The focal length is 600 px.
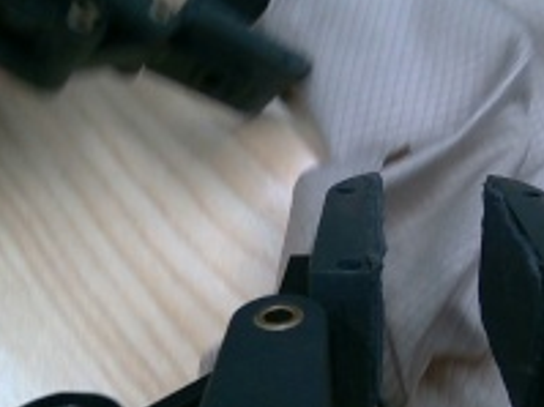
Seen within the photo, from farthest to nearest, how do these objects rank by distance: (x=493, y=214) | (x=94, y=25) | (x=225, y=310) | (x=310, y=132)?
(x=310, y=132)
(x=225, y=310)
(x=94, y=25)
(x=493, y=214)

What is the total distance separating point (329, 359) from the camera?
67 mm

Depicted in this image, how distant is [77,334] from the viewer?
6.14 inches

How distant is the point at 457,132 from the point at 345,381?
0.291 feet

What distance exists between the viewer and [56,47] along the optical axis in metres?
0.122

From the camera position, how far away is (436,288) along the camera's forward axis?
0.123 m

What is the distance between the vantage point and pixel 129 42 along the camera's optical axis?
0.136 m

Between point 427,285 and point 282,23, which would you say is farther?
point 282,23

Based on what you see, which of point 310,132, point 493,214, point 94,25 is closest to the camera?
point 493,214

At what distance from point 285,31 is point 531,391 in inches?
5.57

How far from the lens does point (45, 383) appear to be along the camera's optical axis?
0.495ft

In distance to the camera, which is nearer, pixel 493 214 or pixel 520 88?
pixel 493 214

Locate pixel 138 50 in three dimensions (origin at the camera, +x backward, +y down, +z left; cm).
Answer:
(-13.9, -3.4, 2.8)

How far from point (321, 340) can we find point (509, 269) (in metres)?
0.032

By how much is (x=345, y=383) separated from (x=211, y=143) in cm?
11.6

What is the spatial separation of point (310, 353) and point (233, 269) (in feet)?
0.318

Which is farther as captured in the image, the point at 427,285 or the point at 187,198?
the point at 187,198

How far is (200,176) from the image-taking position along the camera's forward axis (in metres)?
0.175

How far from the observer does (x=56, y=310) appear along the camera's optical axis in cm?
16.0

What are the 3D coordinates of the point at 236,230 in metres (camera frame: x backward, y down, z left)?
(-0.166, 0.007, 0.009)

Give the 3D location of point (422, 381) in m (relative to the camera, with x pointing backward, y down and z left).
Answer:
(-0.122, 0.038, -0.032)

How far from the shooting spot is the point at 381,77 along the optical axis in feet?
0.553
